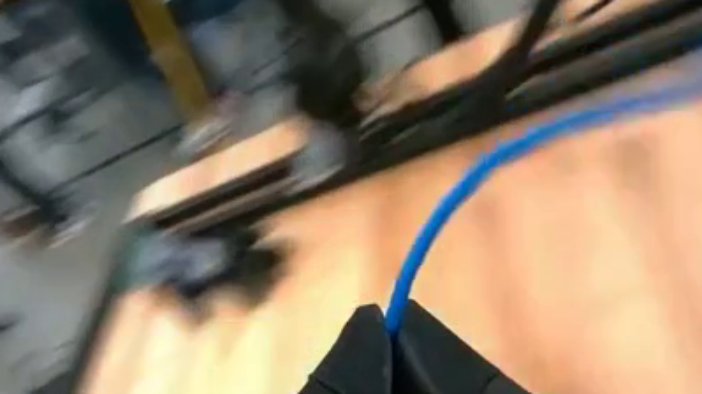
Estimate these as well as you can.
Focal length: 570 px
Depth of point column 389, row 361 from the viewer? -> 8.0 centimetres
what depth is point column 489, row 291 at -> 44.7 centimetres
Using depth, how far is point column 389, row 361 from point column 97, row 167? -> 338.3 centimetres
